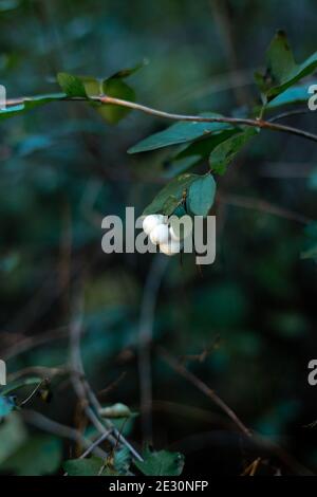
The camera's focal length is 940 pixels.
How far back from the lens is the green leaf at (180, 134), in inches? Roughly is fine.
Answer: Approximately 15 inches.
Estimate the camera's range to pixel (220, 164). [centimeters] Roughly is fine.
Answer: Approximately 36 centimeters.
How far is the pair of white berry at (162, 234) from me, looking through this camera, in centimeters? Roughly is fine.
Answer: Approximately 36 centimeters.
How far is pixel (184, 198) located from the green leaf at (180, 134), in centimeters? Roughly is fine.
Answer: Approximately 4 centimeters.
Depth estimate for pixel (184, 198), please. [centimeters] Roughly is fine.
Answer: Approximately 35 centimeters.
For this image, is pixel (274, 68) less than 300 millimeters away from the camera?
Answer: No.
